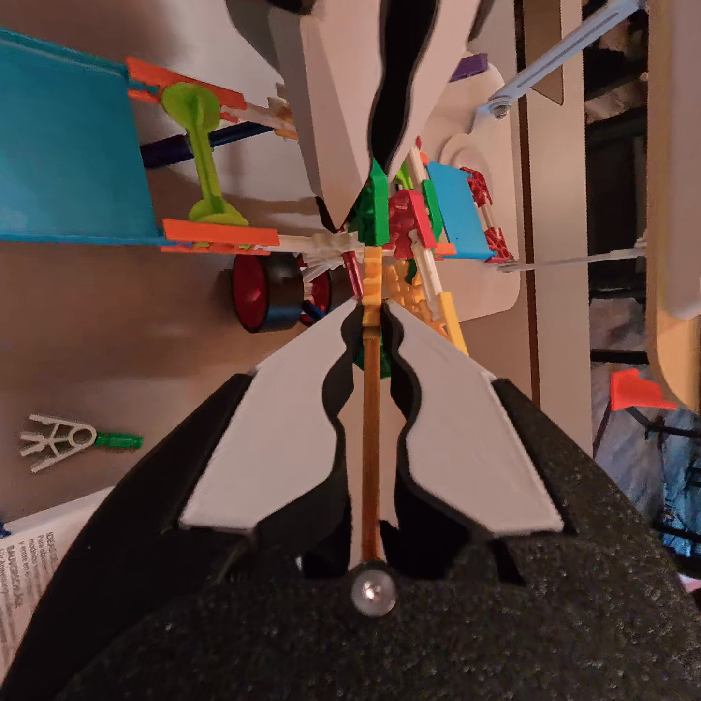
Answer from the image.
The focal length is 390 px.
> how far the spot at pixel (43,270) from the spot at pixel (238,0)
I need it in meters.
0.125 m
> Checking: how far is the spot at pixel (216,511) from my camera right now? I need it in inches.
2.7 in
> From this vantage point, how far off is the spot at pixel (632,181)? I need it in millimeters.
1118 mm
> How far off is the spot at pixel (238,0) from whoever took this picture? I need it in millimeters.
112 mm
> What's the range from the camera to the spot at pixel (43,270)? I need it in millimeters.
166 mm
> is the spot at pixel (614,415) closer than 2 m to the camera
No
